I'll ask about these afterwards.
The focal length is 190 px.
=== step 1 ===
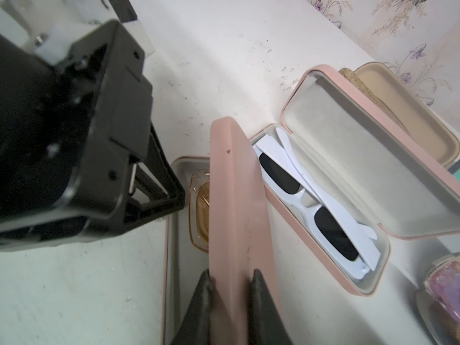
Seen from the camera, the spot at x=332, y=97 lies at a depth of 177 mm.
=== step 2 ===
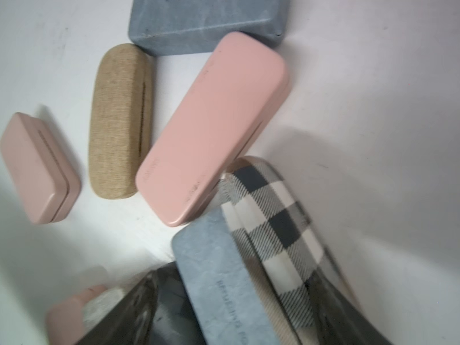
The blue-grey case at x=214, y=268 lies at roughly 126 mm from the camera.
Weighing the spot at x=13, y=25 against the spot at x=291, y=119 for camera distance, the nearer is the spot at x=291, y=119.
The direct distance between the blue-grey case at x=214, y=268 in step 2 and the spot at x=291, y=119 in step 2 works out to 125 mm.
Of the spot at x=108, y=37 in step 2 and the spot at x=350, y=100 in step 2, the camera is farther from the spot at x=108, y=37 in step 2.
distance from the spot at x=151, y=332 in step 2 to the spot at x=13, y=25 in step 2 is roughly 582 mm
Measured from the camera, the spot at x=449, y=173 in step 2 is 131 mm away.
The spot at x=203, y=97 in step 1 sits 215 mm from the camera.
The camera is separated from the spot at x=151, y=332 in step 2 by 88 mm.
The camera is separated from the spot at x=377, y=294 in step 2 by 139 mm.
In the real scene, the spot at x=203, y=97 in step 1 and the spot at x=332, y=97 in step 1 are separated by 129 mm, point to point.
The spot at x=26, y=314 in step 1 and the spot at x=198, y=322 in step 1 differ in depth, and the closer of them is the spot at x=198, y=322 in step 1.
